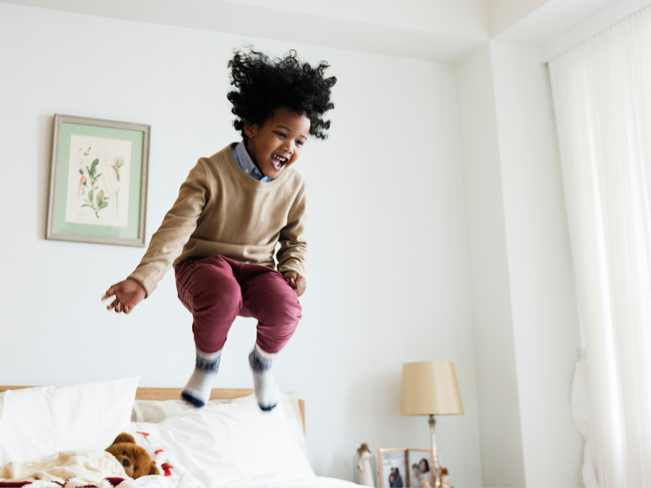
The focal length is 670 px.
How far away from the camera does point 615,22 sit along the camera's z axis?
3.32m

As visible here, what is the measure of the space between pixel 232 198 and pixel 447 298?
8.63ft

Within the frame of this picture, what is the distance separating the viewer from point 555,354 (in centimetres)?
347

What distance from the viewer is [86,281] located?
302 centimetres

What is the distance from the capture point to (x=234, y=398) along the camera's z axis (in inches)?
122

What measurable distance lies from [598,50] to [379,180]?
1.25 metres

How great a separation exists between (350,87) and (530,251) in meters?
1.30

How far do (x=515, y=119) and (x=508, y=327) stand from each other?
111 cm

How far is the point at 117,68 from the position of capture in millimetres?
3242

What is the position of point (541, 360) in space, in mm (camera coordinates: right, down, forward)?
(1079, 583, 3427)

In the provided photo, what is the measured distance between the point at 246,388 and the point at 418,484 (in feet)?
3.03

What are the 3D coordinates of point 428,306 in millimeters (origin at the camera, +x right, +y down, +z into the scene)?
(553, 335, 3663)

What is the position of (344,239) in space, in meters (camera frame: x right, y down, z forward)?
(0.10, -0.03, 3.54)

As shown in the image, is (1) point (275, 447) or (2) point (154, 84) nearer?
(1) point (275, 447)

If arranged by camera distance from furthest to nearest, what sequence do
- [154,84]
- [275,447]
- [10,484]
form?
[154,84] → [275,447] → [10,484]

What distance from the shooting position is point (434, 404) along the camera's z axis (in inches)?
125

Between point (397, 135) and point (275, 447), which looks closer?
point (275, 447)

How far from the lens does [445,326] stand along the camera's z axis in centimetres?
368

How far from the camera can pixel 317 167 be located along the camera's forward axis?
3547 millimetres

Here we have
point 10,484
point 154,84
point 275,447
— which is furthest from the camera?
point 154,84

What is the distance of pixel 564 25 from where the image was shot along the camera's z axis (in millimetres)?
3543

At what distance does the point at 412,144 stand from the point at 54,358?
2175mm
